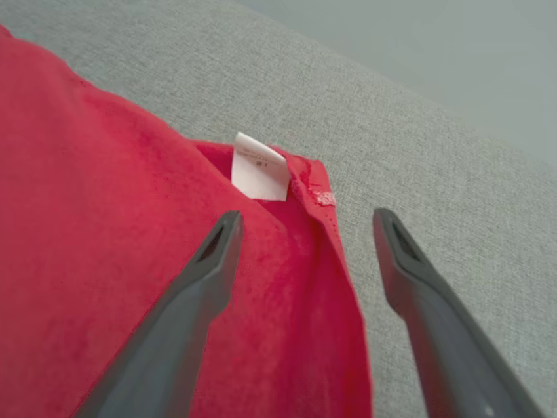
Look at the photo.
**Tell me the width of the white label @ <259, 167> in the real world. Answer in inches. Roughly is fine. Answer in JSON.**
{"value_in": 1}

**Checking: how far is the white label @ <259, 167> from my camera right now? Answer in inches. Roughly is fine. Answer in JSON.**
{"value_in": 5}

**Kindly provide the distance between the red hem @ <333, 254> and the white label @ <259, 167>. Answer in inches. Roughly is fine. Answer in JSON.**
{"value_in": 2}

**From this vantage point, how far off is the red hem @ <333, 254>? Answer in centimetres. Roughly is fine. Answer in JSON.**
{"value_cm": 14}

